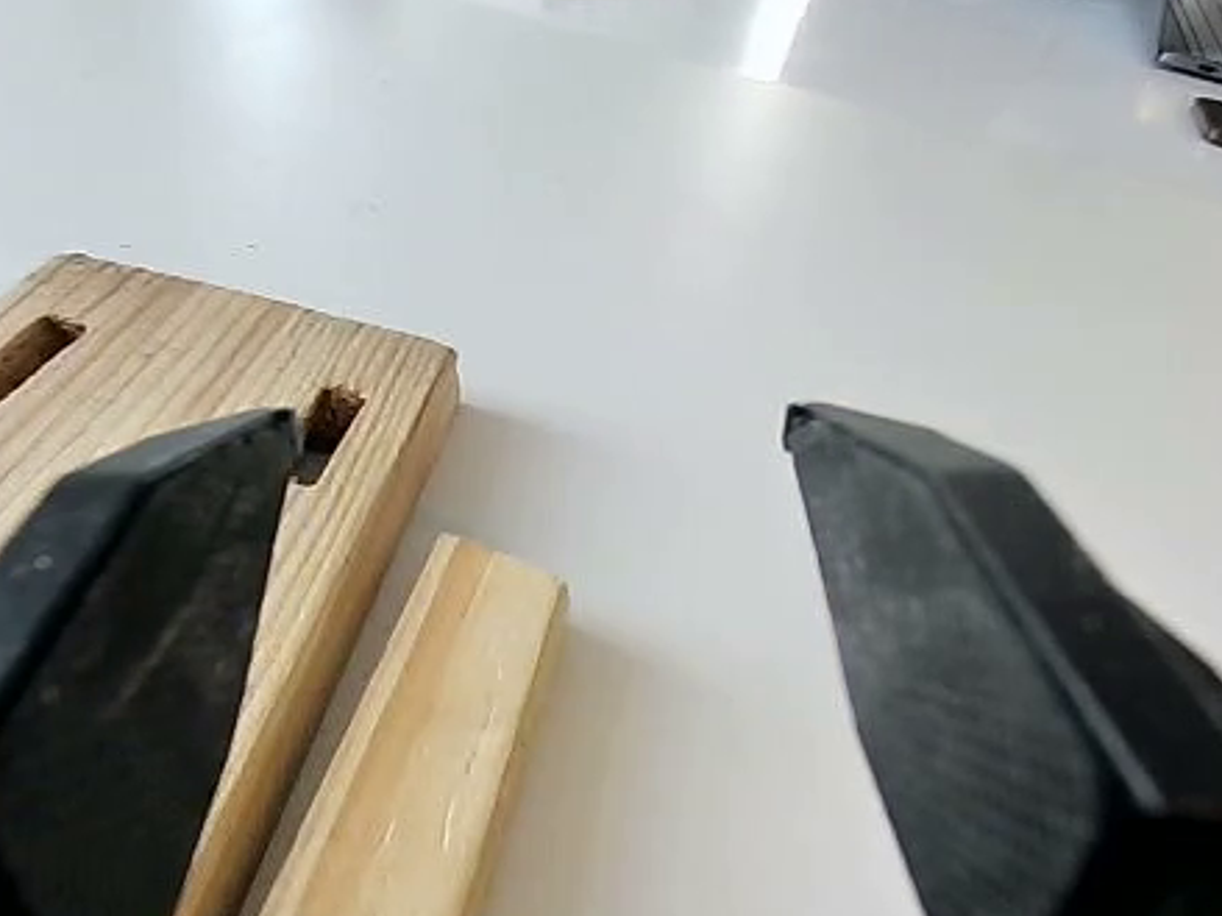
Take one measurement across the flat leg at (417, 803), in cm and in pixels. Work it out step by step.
Actual size: about 3.1 cm
Edges: (331, 760), (490, 840)
Apparent size = sqrt((490 - 331)^2 + (840 - 760)^2) = 178 px
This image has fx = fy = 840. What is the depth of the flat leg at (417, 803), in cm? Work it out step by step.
Depth = focal length * actual size / apparent size = 840 * 3.1 / 178 = 14.6 cm
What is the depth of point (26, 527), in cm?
6.5
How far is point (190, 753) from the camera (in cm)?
7.6
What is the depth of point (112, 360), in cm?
20.9
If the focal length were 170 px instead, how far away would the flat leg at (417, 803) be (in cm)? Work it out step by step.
Depth = focal length * actual size / apparent size = 170 * 3.1 / 178 = 3.0 cm
